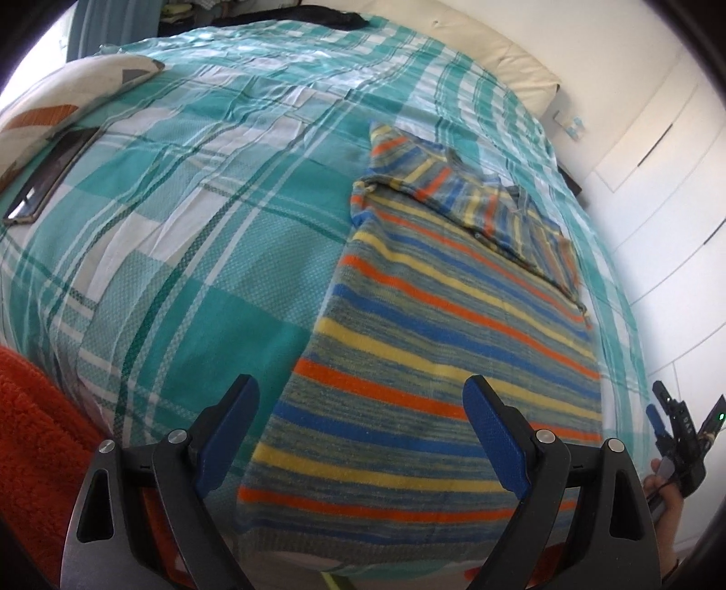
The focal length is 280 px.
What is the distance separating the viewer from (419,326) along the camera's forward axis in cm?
18.8

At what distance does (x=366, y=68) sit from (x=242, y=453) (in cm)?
95.0

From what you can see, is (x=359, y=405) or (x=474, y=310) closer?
(x=359, y=405)

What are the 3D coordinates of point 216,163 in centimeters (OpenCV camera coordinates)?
(-12.6, -12.1, 20.2)

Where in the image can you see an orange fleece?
(41,435)

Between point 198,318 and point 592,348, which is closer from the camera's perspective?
point 198,318

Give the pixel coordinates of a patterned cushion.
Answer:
(59,105)

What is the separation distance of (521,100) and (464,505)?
1848mm

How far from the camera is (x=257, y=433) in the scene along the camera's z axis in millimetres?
130

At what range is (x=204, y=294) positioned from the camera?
14.7 centimetres

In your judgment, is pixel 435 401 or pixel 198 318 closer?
pixel 198 318

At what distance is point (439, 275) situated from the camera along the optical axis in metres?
0.221

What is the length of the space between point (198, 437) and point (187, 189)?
0.191 m

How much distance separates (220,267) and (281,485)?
13.2 cm

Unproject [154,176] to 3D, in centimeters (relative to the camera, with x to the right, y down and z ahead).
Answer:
(-17.2, -10.4, 17.1)

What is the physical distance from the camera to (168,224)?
157 millimetres

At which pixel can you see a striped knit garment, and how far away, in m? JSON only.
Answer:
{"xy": [435, 344], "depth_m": 0.186}

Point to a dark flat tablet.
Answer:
[49,177]

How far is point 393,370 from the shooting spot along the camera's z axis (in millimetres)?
166

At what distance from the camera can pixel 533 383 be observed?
200 millimetres

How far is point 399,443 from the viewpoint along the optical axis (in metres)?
0.148
